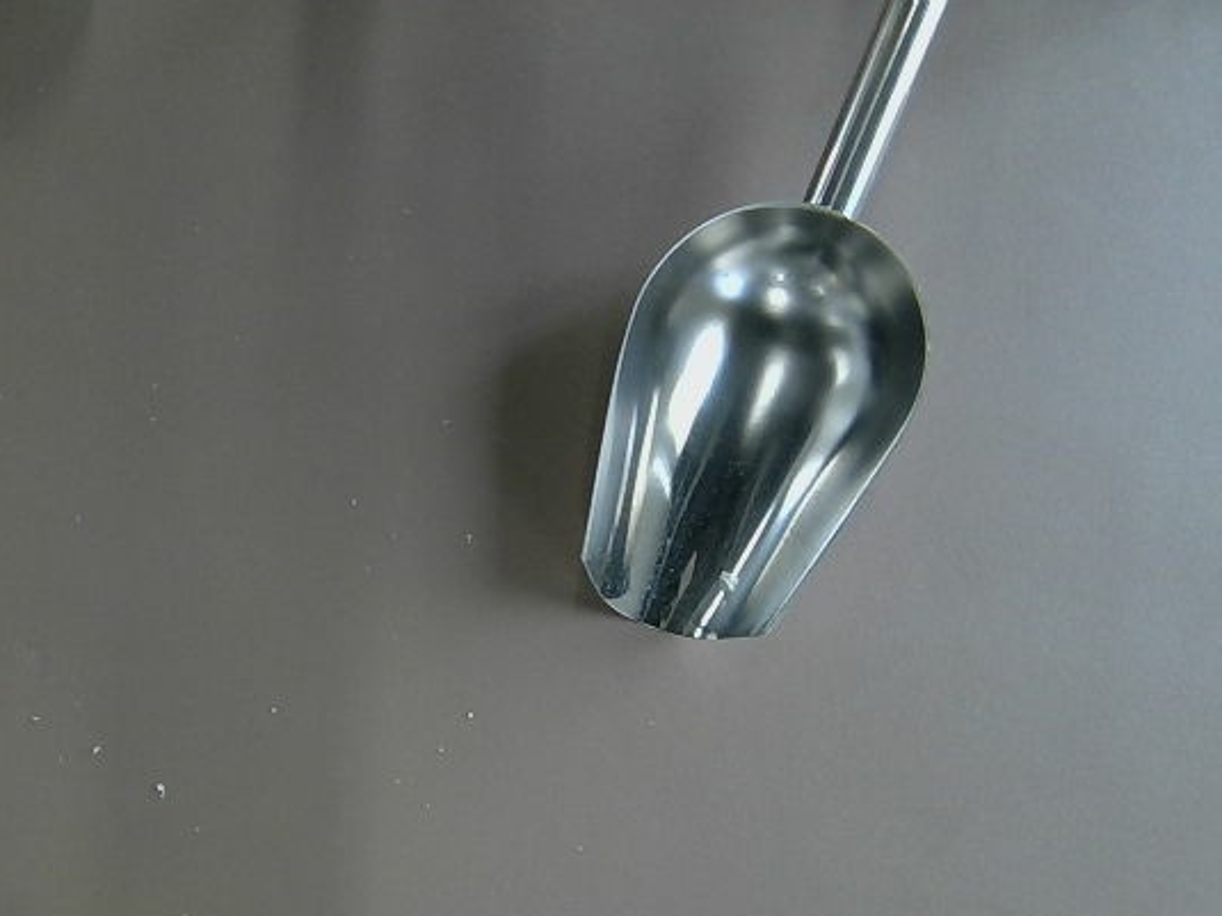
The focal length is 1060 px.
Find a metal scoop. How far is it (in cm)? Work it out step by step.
Location: (773, 355)
Edges: (651, 273), (923, 347)
Size in the image = √((923 − 651)² + (347 − 273)²) = 282 px
True size ≈ 9.0 cm
Distance from the camera = focal length × true size ÷ size in the image = 1060 × 9.0 ÷ 282 = 33.8 cm
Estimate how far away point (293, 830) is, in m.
0.376
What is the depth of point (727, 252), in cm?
34.5
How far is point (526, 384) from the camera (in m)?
0.380
